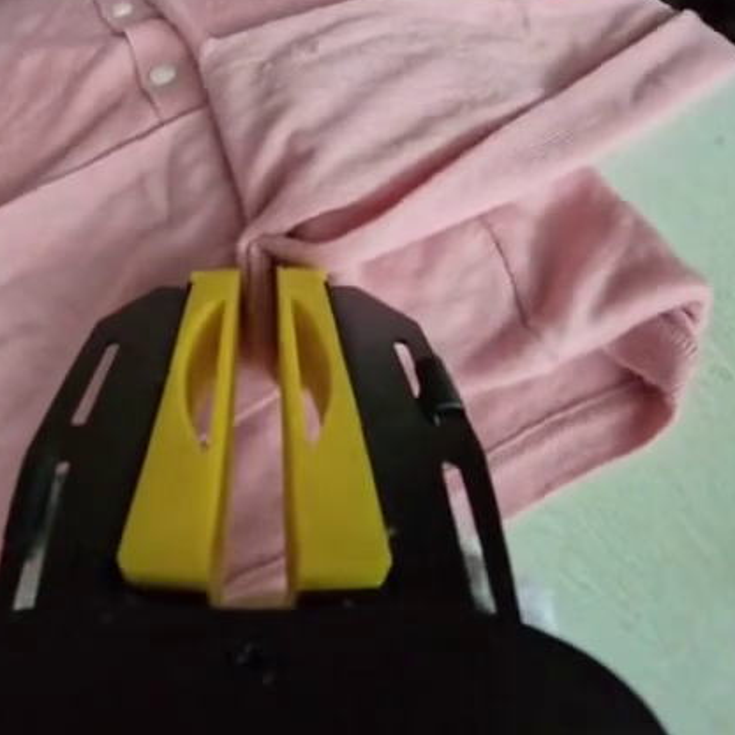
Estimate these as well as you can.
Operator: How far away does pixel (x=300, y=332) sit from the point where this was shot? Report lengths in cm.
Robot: 10.6 cm
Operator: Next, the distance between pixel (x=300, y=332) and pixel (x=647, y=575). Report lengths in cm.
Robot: 15.5 cm
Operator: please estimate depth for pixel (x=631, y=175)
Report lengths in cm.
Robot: 19.9 cm
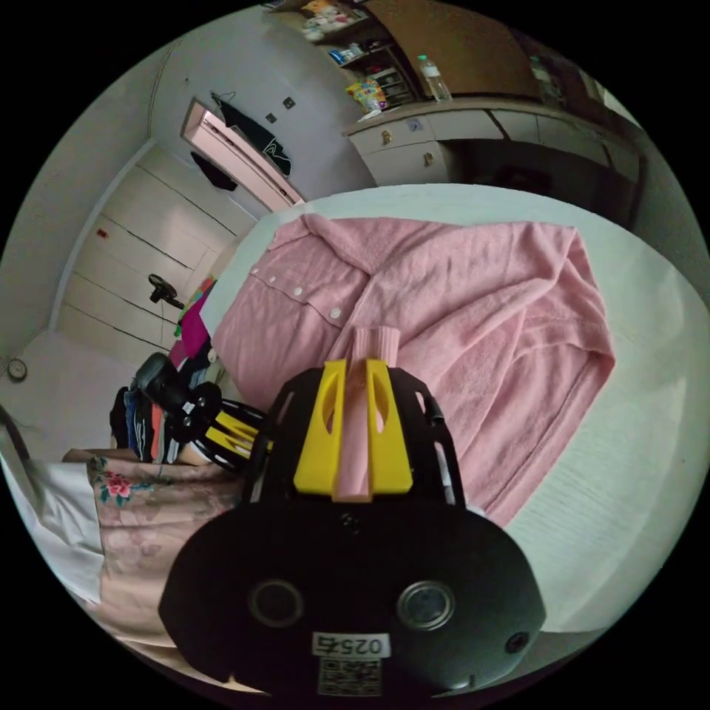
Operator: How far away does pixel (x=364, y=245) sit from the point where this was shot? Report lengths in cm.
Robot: 26.9 cm
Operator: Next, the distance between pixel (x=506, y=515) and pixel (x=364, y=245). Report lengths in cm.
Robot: 35.1 cm
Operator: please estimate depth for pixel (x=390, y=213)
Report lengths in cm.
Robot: 27.5 cm
